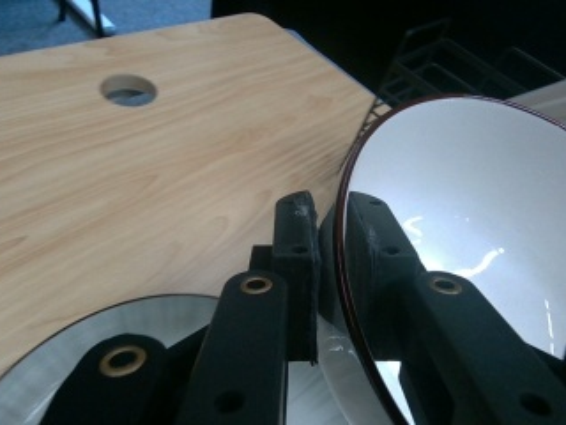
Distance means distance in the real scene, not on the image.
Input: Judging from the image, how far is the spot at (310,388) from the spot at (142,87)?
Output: 0.312 m
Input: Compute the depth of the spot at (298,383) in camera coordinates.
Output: 0.207 m
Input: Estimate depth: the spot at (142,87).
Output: 0.374 m
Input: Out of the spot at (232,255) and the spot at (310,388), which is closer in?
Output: the spot at (310,388)
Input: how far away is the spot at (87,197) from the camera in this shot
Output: 0.277 m
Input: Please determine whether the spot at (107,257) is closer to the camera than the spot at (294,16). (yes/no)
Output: yes
